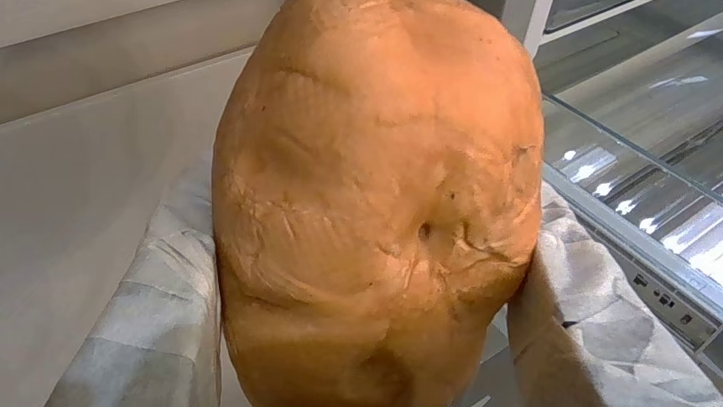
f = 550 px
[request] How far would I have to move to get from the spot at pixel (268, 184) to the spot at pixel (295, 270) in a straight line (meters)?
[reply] Approx. 0.017 meters
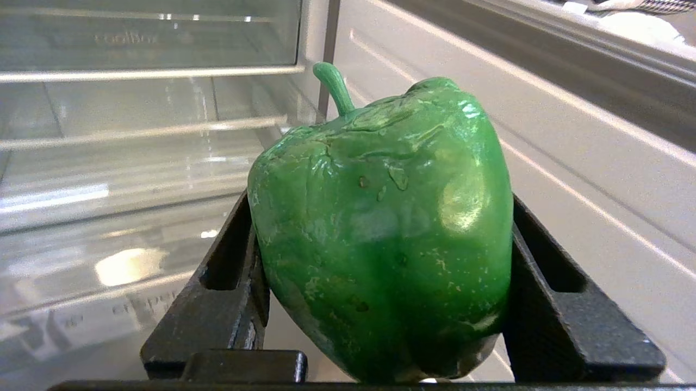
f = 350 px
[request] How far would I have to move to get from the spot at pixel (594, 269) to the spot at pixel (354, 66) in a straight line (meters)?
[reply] Approx. 0.310 meters
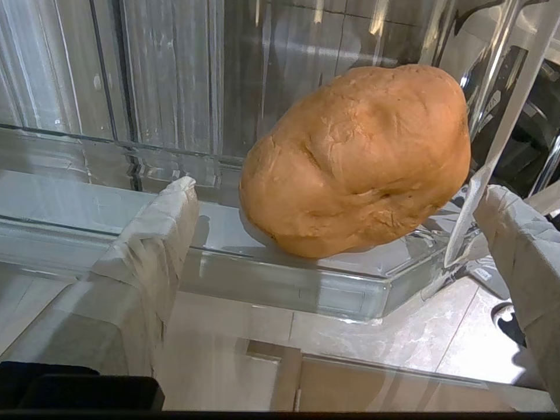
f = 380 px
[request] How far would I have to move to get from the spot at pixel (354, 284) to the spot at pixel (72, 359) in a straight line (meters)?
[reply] Approx. 0.110 meters
